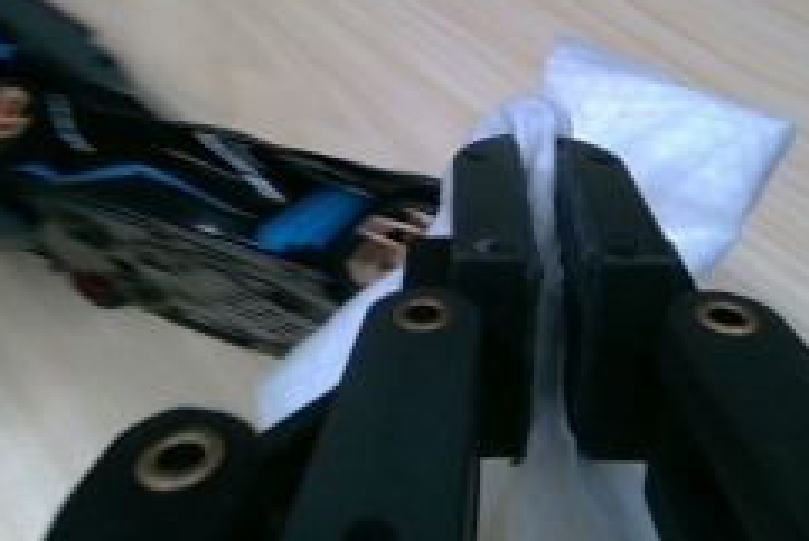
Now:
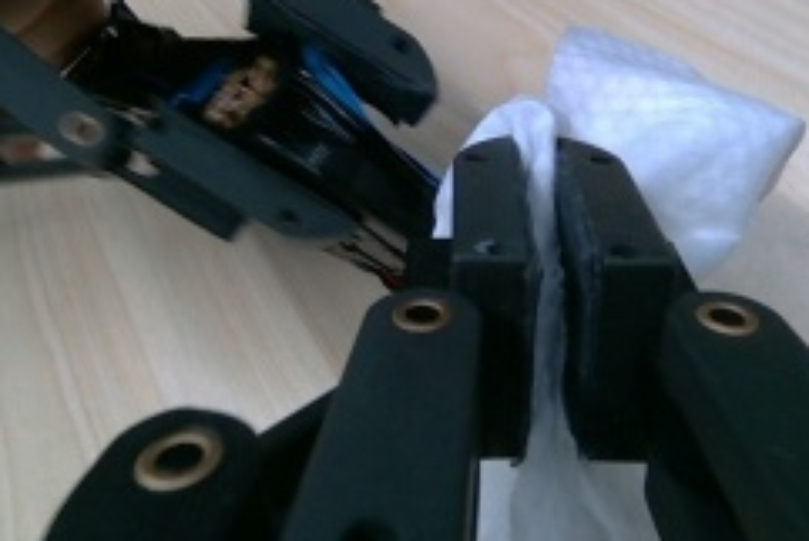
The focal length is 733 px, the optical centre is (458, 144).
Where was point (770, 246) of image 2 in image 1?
hidden
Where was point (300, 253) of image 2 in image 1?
out of view
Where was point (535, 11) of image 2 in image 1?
[264, 25]
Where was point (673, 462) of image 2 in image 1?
on the gripper
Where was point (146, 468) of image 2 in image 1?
on the gripper
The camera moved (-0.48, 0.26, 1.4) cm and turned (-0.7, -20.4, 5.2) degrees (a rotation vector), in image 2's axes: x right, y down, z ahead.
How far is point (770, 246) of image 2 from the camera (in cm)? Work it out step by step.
Same point in image 1: hidden, so can't triangulate
Depth ≈ 16.9 cm
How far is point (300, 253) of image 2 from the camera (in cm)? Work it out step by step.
Same point in image 1: out of view, so can't triangulate
Depth ≈ 21.6 cm
